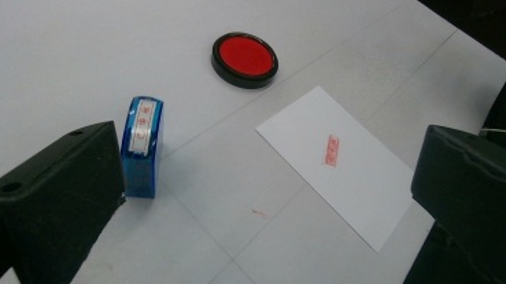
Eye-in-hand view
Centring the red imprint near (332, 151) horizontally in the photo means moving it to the left.
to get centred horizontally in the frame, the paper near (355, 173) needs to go left.
